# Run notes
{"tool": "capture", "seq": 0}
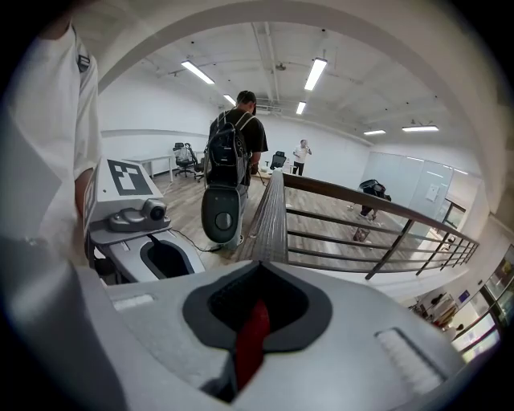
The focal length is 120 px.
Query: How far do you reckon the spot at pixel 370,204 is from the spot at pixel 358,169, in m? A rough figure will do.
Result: 6.0m
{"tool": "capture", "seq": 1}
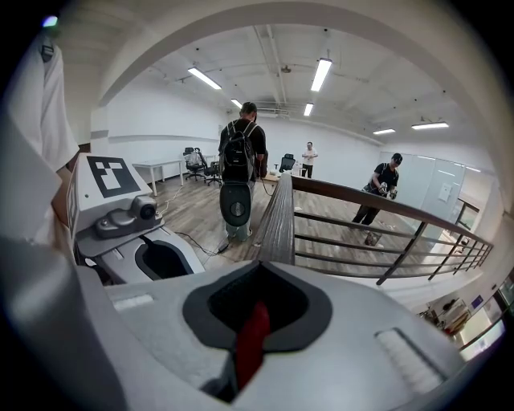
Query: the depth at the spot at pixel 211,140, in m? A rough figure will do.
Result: 4.7m
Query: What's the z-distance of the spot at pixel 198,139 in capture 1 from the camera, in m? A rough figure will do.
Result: 4.0m
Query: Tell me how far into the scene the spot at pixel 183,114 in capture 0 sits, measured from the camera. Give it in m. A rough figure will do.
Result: 3.2m
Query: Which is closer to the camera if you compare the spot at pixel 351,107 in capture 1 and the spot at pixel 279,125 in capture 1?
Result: The spot at pixel 351,107 in capture 1
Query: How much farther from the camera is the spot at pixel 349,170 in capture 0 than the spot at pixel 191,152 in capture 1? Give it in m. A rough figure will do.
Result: 1.3m
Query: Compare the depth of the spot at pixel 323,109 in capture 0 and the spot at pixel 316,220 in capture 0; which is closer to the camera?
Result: The spot at pixel 316,220 in capture 0
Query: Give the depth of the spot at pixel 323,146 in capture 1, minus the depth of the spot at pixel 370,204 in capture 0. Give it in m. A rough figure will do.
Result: 4.1m
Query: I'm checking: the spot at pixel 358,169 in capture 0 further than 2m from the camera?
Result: Yes
